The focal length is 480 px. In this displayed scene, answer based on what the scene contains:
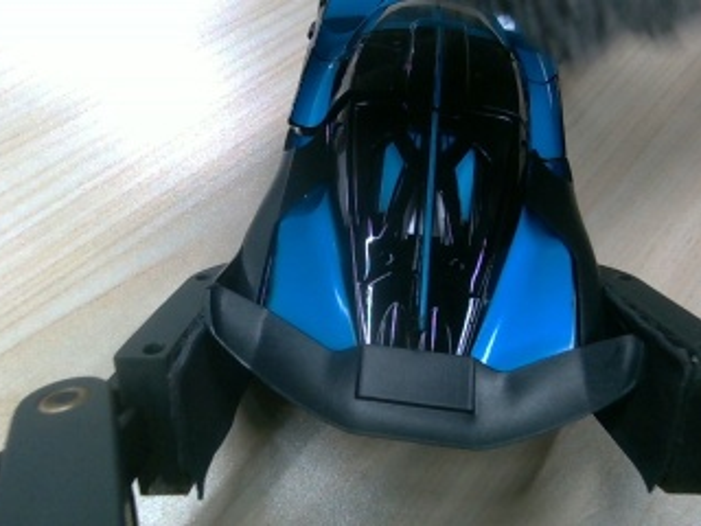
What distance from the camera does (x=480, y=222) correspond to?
0.077 metres

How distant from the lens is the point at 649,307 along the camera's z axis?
0.072m

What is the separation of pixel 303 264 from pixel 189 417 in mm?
28

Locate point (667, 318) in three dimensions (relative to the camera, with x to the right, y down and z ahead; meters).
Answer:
(0.047, 0.008, 0.068)

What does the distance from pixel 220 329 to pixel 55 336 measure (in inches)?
2.50

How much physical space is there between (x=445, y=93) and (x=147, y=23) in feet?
0.436

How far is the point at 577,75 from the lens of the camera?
6.01 inches

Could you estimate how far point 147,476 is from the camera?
6.7 centimetres

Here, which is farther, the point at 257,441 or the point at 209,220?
the point at 209,220

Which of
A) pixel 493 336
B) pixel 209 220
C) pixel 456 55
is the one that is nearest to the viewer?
pixel 493 336

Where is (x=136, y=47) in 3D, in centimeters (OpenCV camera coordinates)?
(-7.2, -7.3, 16.2)

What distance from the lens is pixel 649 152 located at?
13.6 cm

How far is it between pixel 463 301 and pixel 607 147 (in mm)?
97

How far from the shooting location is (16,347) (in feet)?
0.358

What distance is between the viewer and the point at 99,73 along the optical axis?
15.5cm

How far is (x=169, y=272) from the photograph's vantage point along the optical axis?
11.8cm

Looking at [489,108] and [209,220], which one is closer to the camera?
[489,108]

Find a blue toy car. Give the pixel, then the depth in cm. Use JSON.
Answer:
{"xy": [423, 198], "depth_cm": 7.8}
